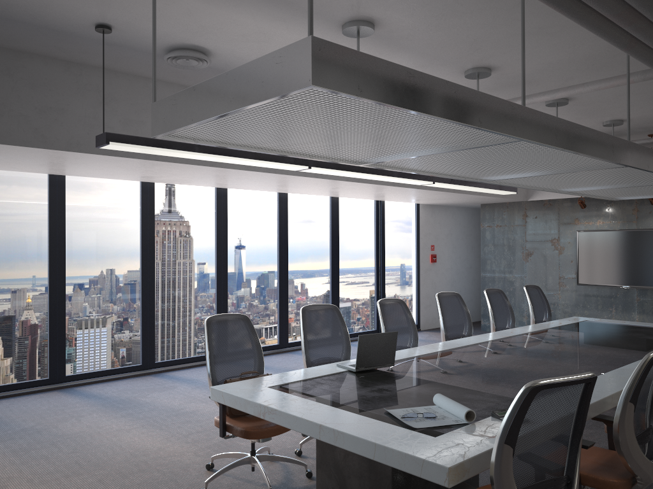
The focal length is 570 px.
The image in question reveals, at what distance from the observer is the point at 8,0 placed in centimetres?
381

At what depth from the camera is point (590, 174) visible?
5.04m

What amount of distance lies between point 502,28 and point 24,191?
5.45 meters

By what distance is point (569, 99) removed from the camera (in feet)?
21.1

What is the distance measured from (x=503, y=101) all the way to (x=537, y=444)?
179 centimetres

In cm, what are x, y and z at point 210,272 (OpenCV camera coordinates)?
(-169, 41, 823)

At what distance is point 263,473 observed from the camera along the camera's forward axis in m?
3.83

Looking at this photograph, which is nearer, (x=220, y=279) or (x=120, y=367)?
(x=120, y=367)

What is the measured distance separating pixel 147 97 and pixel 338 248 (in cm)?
507

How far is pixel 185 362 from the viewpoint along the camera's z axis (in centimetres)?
793

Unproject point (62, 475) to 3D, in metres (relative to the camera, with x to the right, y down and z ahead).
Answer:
(-1.94, 1.70, 4.16)

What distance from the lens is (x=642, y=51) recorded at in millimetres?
3299

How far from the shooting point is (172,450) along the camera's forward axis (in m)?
4.68

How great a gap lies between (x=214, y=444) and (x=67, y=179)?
3.92m

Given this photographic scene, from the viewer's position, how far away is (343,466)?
11.0 feet

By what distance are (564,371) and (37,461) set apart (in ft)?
13.5

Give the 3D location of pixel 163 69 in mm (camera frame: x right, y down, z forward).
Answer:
(-1527, -1640, 5300)

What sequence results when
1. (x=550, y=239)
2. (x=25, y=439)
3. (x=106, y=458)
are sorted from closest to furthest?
(x=106, y=458) < (x=25, y=439) < (x=550, y=239)

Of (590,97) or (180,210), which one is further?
(180,210)

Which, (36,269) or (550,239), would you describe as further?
(550,239)

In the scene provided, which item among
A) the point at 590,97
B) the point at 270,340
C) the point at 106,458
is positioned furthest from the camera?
the point at 270,340

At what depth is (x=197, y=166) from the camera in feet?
19.6

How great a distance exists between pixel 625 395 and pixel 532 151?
1.69 m
